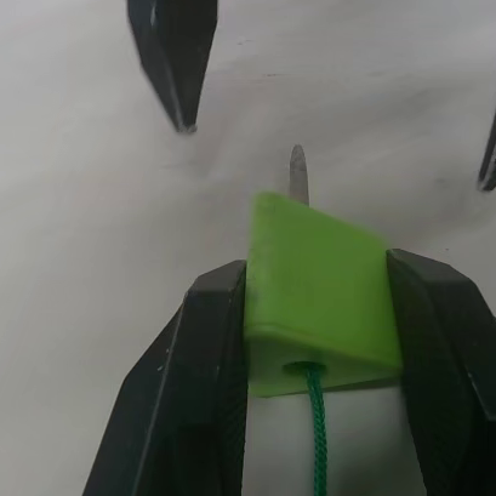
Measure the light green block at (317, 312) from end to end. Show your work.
Actual span: about 3.5 cm
Edge pixels: (303, 205), (327, 388)
Apparent span = sqrt((327 - 303)^2 + (388 - 205)^2) = 185 px
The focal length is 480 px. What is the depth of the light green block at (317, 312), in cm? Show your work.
Depth = focal length * actual span / apparent span = 480 * 3.5 / 185 = 9.1 cm
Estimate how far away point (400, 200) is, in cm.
11.4
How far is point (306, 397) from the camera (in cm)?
9.2
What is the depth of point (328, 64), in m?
0.149
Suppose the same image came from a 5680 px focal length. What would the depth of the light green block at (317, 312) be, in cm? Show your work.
Depth = focal length * actual span / apparent span = 5680 * 3.5 / 185 = 107.5 cm
